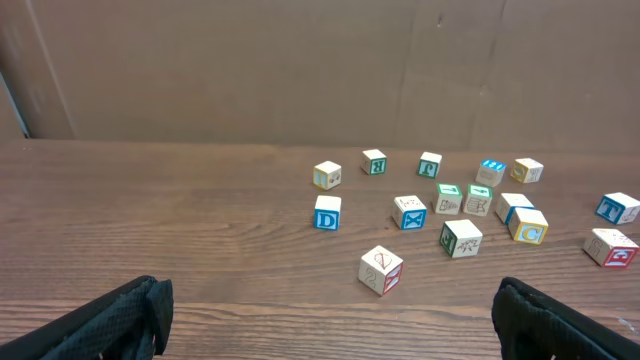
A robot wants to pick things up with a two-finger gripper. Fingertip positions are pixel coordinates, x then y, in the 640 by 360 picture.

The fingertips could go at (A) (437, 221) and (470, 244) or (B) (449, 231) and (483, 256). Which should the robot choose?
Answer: B

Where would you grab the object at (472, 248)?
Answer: [[421, 235], [496, 250]]

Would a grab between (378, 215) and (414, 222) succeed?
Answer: No

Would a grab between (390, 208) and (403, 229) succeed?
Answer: Yes

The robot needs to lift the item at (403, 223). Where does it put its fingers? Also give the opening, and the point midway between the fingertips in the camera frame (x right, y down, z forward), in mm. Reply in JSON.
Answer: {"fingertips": [[386, 215], [428, 226]], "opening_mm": 53, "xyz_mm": [108, 50, 411]}

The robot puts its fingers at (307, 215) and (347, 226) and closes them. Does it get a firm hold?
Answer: Yes

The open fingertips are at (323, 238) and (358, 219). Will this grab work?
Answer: No

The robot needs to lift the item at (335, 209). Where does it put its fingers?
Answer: [[307, 216], [348, 220]]

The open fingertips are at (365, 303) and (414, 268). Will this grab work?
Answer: Yes

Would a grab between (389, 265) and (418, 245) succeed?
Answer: No

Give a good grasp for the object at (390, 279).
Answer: [[354, 257], [407, 299]]

